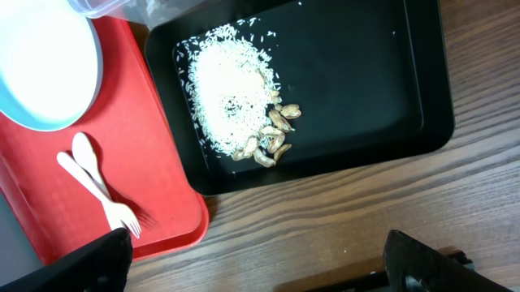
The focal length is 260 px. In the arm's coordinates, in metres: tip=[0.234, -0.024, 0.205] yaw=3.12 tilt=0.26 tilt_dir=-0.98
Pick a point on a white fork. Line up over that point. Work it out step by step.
White fork: pixel (122, 210)
Where the gripper would land: (287, 137)
Gap right in the picture ≈ -0.219 m
Gap up in the picture ≈ -0.108 m
Picture right, in the arm's axes = (cos(yaw), sin(yaw)) = (cos(3.12), sin(3.12)) = (-1.000, 0.022)
Picture up, in the arm's axes = (-sin(yaw), cos(yaw)) = (-0.022, -1.000)
Move = gap right * picture right + gap up * picture up = -0.219 * (-1.000, 0.022) + (-0.108) * (-0.022, -1.000) = (0.221, 0.103) m
Target = tip + move = (0.234, -0.024) + (0.221, 0.103) = (0.455, 0.079) m
Distance to move = sqrt(0.221^2 + 0.103^2) = 0.244 m
Lined up before the move (within 0.02 m)? 0.244 >= 0.02, so no
